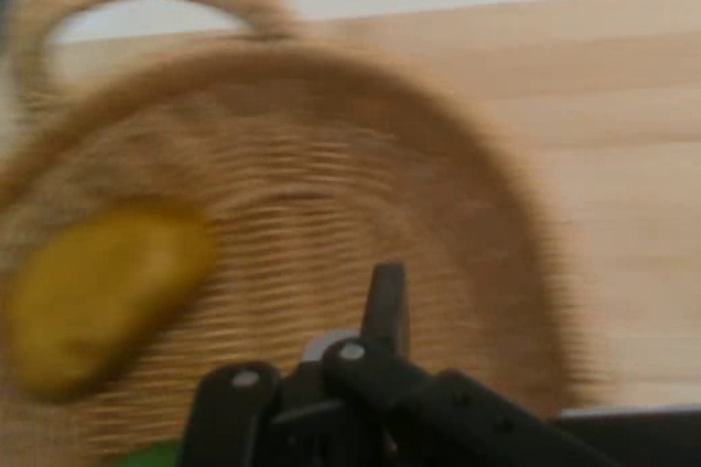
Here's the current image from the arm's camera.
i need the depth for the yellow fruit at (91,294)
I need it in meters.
0.308 m
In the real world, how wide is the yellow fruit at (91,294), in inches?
2.1 in
